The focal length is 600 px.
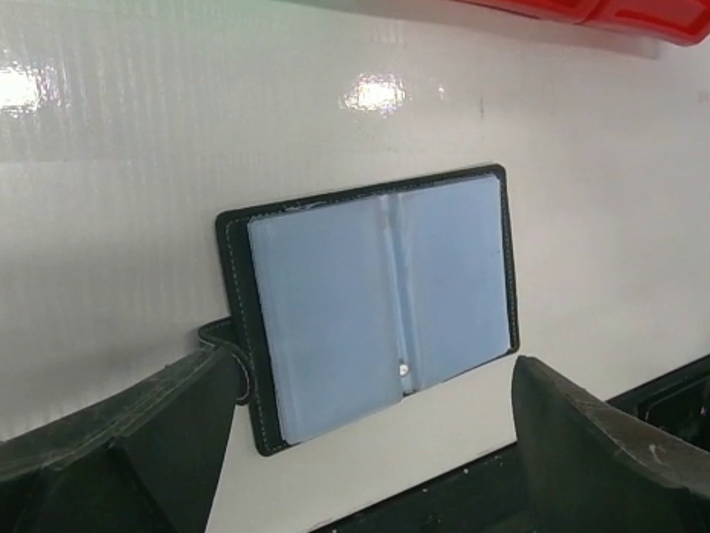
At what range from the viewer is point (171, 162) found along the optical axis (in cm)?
22.1

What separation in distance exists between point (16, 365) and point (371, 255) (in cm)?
14.0

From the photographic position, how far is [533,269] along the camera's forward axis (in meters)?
0.338

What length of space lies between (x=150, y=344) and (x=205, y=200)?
57 millimetres

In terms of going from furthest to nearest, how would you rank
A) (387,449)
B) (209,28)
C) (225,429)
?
(387,449), (209,28), (225,429)

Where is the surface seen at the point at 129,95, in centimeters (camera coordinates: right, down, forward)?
(-7.7, -5.8, 21.2)

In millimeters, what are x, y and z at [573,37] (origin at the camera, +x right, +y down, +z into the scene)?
(125, -130, 339)

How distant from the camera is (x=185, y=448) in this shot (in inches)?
4.53

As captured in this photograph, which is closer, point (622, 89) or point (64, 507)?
point (64, 507)

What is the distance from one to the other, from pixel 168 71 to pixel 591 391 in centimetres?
31.6

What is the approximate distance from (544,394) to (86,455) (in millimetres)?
80

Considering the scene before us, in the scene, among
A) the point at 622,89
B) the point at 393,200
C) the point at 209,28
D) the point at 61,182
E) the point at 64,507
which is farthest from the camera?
the point at 622,89

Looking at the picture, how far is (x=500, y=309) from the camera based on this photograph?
0.313 metres

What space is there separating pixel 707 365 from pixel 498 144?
306 millimetres

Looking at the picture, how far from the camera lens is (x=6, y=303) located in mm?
196

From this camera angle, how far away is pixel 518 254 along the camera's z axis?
1.078 feet

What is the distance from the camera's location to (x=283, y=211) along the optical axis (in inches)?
9.52

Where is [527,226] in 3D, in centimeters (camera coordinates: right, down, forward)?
(9.7, -2.2, 33.2)

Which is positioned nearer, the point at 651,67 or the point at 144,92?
the point at 144,92

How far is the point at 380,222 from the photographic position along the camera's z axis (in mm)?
266

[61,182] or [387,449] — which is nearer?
[61,182]

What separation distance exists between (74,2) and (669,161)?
37.4 cm

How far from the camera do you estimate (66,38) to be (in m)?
0.200
